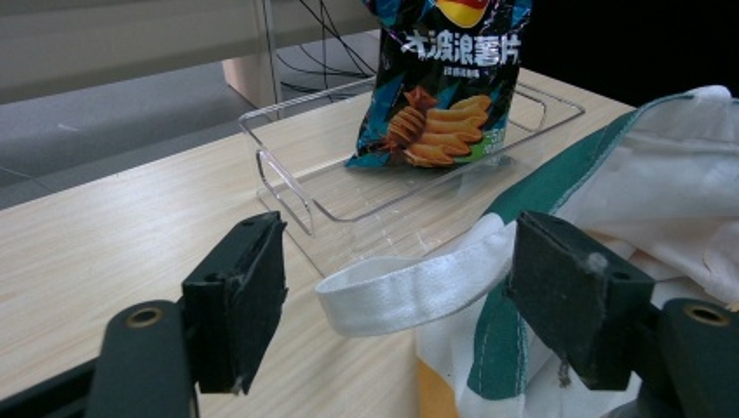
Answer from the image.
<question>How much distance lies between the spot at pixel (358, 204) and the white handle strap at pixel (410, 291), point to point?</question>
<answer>About 19.7 centimeters.</answer>
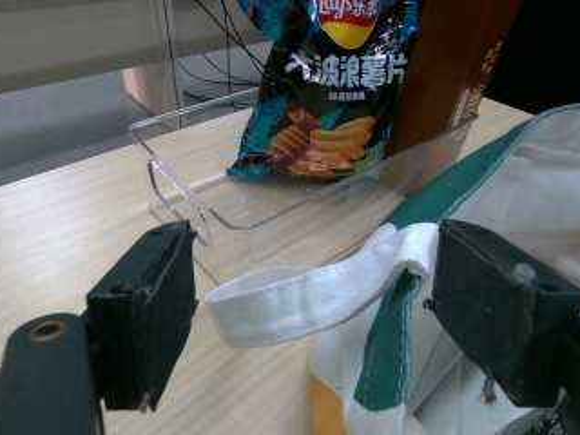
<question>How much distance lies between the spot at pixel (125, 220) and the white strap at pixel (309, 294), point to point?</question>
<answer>About 23.3 centimeters.</answer>
